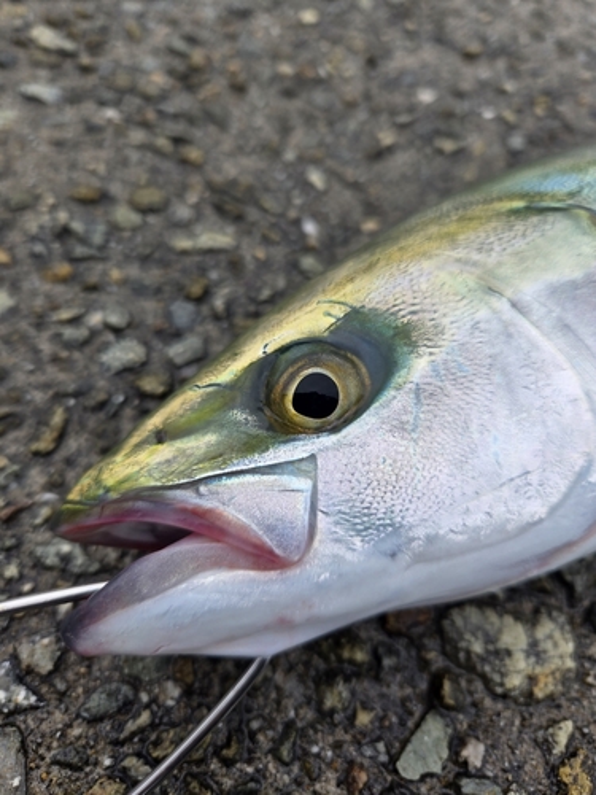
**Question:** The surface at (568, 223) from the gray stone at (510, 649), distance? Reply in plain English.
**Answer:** I get 78 mm.

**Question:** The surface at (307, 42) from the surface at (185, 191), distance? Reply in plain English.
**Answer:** I get 54 mm.

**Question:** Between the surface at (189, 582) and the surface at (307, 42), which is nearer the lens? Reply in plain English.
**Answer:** The surface at (189, 582) is closest.

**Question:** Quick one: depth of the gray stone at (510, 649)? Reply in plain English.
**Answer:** Depth: 183 mm.

